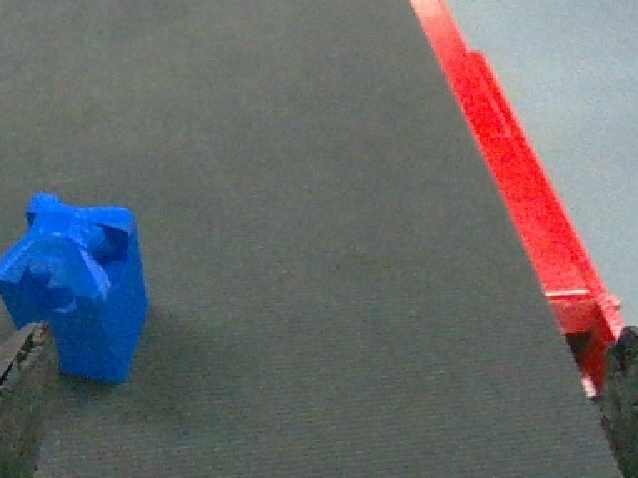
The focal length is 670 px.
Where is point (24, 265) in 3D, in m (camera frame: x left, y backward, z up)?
(0.111, -0.244, -0.010)

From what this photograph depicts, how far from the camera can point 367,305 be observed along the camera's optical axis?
0.35 metres

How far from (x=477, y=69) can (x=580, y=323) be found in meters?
0.22

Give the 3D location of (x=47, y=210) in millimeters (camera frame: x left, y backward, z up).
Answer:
(104, -248, 11)

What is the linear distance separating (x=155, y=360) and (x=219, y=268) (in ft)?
0.20

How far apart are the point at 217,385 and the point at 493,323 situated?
145 millimetres

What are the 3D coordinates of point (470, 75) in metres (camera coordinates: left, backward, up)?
(-0.111, -0.497, 0.121)

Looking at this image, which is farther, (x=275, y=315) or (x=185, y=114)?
(x=185, y=114)

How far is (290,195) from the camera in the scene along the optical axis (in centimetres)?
39.5

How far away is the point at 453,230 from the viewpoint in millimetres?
395

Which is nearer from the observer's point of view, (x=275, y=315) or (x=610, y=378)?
(x=610, y=378)

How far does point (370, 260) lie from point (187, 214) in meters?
0.11

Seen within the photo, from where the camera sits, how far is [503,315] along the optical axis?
35.9 cm

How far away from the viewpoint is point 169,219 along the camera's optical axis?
0.37 meters

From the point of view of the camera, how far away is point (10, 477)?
0.09 metres

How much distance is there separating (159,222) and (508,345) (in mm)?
195

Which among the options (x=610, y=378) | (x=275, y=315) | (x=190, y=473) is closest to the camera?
(x=610, y=378)

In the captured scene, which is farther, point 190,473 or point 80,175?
point 80,175

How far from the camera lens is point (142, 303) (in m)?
0.32

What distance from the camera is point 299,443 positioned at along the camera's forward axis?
0.30 meters

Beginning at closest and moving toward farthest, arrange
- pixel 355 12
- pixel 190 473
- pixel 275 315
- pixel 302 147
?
pixel 190 473 → pixel 275 315 → pixel 302 147 → pixel 355 12

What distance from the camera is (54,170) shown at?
1.250ft

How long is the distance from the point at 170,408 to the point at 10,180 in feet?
0.56
